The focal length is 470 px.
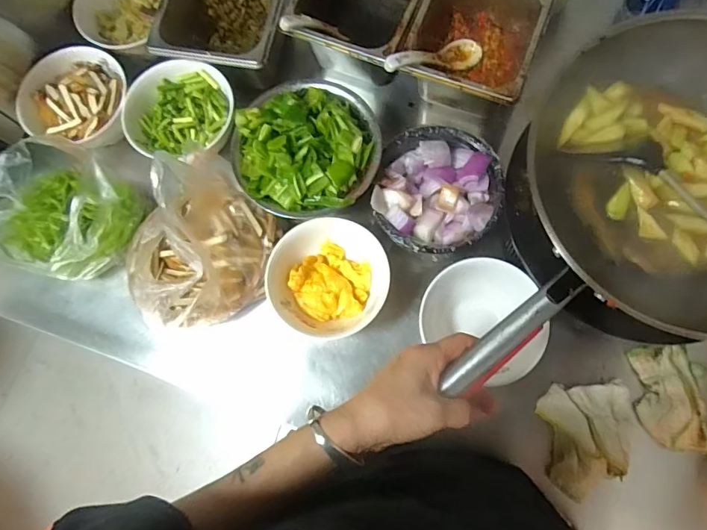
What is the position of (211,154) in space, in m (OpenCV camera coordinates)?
(-0.177, -0.139, 0.618)

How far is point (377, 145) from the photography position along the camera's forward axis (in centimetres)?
58.5

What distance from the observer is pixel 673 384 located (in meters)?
0.51

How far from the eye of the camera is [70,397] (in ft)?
4.93

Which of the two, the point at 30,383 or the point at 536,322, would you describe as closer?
the point at 536,322

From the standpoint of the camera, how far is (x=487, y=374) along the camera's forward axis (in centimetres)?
39.3

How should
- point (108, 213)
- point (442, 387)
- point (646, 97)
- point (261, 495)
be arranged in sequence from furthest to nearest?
point (108, 213), point (646, 97), point (442, 387), point (261, 495)

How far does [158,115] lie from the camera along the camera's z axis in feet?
2.14

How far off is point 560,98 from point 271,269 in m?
0.37

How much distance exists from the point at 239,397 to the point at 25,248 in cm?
100.1

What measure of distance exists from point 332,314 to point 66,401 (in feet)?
4.21

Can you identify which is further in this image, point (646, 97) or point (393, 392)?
point (646, 97)

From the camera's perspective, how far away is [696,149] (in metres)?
0.49

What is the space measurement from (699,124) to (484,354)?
14.68 inches

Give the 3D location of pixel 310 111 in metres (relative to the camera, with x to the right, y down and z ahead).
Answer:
(-0.051, -0.191, 0.596)

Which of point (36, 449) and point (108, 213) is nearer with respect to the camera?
point (108, 213)

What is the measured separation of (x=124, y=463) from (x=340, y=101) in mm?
1378

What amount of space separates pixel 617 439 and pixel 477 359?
251mm

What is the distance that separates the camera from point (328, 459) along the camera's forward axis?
0.35 metres

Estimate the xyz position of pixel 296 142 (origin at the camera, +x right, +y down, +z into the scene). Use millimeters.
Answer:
(-67, -147, 578)

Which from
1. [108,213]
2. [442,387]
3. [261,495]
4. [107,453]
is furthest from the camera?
[107,453]

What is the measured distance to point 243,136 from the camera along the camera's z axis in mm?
604

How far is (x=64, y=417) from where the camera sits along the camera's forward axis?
1511mm
